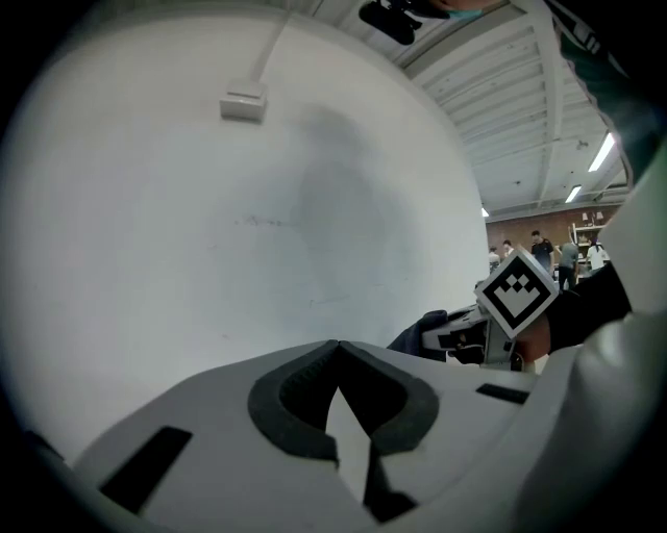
Prompt: does the cloth at column 410, row 337 exceed 400 mm in distance from the camera
Yes or no?
Response: No.

Prompt: Pixel column 271, row 292 or pixel column 321, row 222: which one is farther away from the camera? Answer in a sentence.
Response: Comparing pixel column 321, row 222 and pixel column 271, row 292, the more distant object is pixel column 321, row 222.

Prompt: depth of pixel column 466, row 216 relative to pixel column 405, row 127, how much more
Answer in a sentence.
Response: Pixel column 466, row 216 is farther from the camera than pixel column 405, row 127 by 309 mm.

Prompt: Identify the one closer to the camera: pixel column 301, row 169 or pixel column 401, row 285. Answer in a sentence.
Response: Of the two, pixel column 301, row 169 and pixel column 401, row 285, the one nearest the camera is pixel column 301, row 169.

Prompt: Could you work out the distance between pixel column 301, row 169 and the cloth at column 410, row 337? Answer in a sentence.
Response: The real-world distance between pixel column 301, row 169 and the cloth at column 410, row 337 is approximately 360 mm.

